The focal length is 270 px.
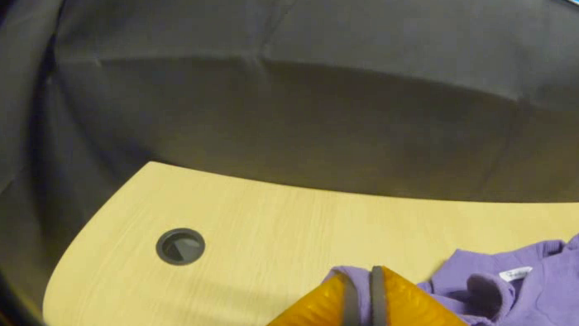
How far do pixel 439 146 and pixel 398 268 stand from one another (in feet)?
0.607

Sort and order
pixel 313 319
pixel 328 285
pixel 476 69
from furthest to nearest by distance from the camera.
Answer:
1. pixel 476 69
2. pixel 328 285
3. pixel 313 319

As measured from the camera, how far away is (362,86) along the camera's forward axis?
28.4 cm

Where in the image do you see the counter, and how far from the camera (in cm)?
(298,235), 29.1 cm

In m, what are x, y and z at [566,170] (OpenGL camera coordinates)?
(0.452, -0.024, -0.258)

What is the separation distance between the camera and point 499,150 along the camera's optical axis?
279mm

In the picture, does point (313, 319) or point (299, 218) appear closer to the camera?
point (313, 319)

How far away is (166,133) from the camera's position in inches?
15.47

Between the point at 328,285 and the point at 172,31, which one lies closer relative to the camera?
the point at 328,285

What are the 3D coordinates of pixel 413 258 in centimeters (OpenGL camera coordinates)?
(13.0, -12.5, -25.3)

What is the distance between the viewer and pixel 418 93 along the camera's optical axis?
0.886 ft

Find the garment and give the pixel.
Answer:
(571, 293)

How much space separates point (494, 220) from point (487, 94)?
8.36 inches

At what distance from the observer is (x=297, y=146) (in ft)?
1.143

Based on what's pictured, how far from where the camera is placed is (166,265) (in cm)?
23.7

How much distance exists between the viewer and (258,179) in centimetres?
39.7

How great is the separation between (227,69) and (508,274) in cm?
43.8

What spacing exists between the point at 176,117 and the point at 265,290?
0.294 metres

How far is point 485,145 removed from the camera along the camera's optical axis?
28.1 cm
